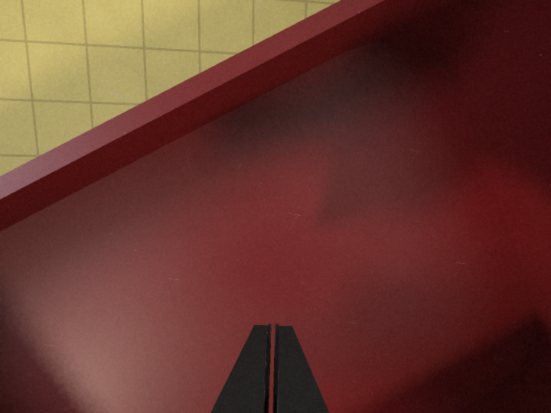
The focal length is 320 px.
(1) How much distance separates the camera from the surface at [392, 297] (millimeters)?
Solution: Roughly 132 millimeters
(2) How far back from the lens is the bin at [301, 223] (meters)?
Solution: Roughly 0.122 meters
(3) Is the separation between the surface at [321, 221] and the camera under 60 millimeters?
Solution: No
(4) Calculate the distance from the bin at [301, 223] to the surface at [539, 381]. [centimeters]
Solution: Roughly 12.4 centimeters
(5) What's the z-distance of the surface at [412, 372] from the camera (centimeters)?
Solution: Roughly 14.0 centimeters
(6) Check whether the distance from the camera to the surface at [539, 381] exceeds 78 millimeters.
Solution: Yes
